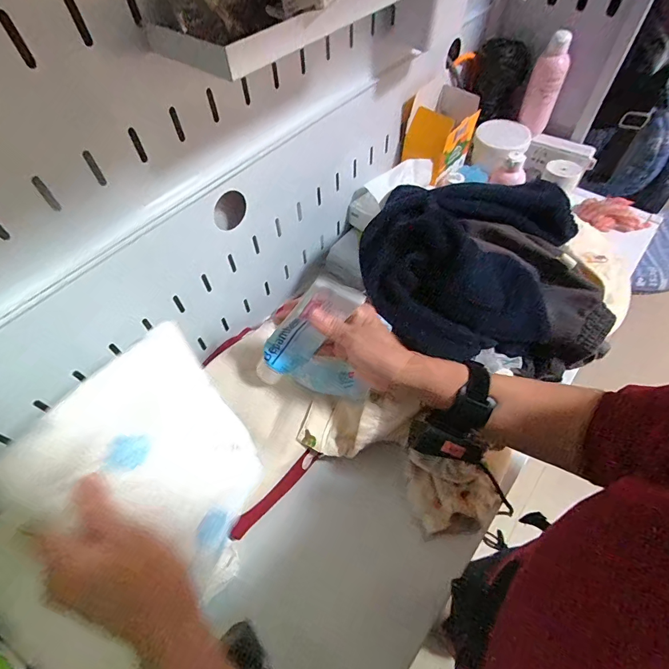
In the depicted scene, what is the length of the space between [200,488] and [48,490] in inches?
4.25

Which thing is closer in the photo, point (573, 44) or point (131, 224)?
point (131, 224)

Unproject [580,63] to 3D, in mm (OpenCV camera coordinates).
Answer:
(461, -508, 734)

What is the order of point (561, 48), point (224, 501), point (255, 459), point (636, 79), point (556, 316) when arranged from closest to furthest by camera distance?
point (224, 501)
point (255, 459)
point (556, 316)
point (561, 48)
point (636, 79)

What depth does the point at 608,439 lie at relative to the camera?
0.347 meters

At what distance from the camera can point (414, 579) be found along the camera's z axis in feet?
1.605

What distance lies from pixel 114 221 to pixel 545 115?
71.0 centimetres

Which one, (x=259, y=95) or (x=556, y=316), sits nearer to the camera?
(x=259, y=95)

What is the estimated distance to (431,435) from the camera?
15.27 inches

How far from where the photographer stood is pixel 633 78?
680mm

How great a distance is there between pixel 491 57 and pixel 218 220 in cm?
53.6

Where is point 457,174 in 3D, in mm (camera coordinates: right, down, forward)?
(195, -253, 620)

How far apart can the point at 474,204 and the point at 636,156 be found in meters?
0.583

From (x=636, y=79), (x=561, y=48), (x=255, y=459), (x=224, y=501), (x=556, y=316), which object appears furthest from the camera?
(x=636, y=79)

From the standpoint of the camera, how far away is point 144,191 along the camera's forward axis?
0.396 meters

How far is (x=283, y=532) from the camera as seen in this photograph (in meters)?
0.509

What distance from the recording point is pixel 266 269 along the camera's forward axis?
53.9cm

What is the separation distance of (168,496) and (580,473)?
14.10 inches

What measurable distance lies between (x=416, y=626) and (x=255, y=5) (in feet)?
2.106

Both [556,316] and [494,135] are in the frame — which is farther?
[494,135]

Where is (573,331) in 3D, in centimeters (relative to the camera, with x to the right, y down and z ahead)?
(28.9, -0.4, 47.2)

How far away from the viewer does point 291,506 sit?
0.514m

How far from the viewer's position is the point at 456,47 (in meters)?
0.630
